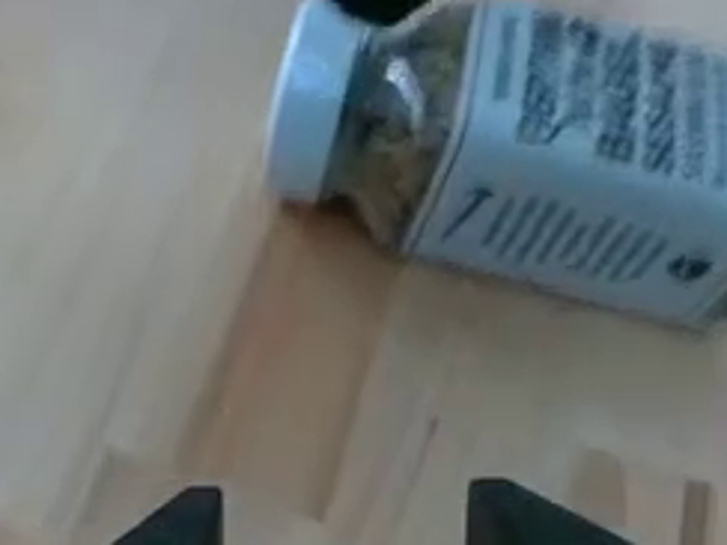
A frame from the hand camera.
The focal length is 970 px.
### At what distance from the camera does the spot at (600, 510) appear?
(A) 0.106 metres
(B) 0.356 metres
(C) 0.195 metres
C

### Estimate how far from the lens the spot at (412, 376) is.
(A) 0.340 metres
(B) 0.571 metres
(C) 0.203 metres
C

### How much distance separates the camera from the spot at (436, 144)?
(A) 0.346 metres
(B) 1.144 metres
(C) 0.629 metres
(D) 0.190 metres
D

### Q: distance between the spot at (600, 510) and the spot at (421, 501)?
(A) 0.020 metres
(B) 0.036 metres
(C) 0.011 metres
B

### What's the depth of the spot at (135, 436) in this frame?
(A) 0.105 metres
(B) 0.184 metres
B

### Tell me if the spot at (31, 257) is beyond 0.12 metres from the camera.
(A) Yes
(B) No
A

